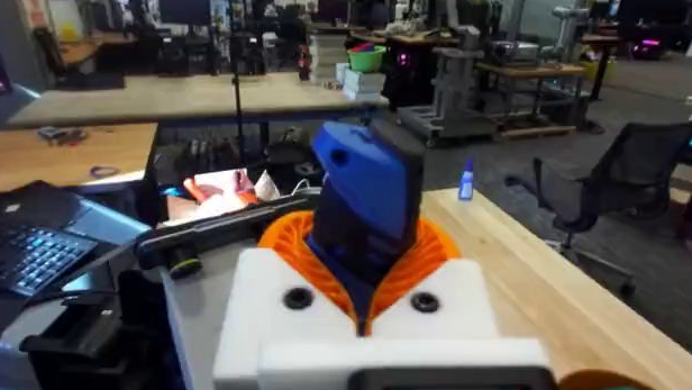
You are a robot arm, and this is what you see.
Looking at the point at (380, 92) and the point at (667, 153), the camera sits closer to the point at (667, 153).
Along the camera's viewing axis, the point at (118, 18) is 3.79 metres out.
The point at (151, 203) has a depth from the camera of 1.39 metres.
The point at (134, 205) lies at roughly 1.29 metres from the camera.
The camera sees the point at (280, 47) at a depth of 3.27 metres.
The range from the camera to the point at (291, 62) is 3.22 metres.
